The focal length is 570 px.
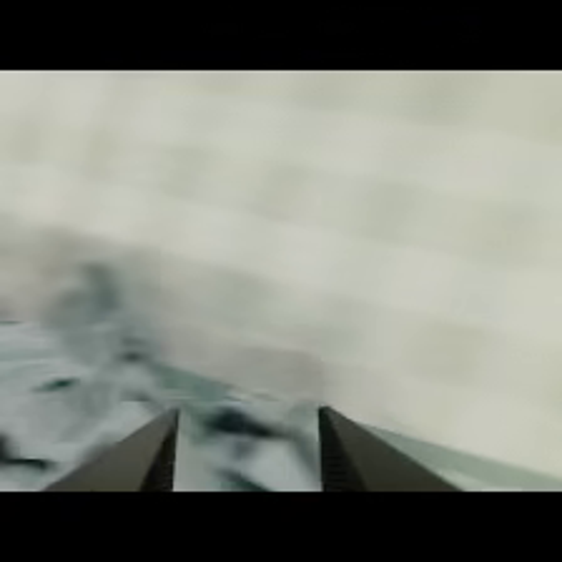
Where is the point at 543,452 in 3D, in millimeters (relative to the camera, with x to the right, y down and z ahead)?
(177, 83, 342)

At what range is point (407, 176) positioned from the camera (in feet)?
1.232

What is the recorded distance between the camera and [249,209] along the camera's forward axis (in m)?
0.412

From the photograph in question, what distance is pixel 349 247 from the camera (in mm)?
388

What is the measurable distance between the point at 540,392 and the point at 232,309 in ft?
0.672

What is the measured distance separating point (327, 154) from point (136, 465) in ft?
0.996

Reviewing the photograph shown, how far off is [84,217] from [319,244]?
0.197m

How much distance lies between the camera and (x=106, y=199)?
0.457m

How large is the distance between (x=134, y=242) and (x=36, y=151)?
0.127 m

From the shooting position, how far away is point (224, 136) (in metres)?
0.424

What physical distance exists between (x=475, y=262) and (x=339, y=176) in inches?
4.15

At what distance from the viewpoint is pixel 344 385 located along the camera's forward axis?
0.386 m

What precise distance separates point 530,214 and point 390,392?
0.138 meters

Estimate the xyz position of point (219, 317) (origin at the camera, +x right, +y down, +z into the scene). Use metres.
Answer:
(-0.018, 0.004, 0.419)

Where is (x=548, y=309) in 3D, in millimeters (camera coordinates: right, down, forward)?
(181, -1, 343)

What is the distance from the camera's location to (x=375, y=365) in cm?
37.9

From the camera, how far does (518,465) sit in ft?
1.138

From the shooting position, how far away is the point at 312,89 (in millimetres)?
400
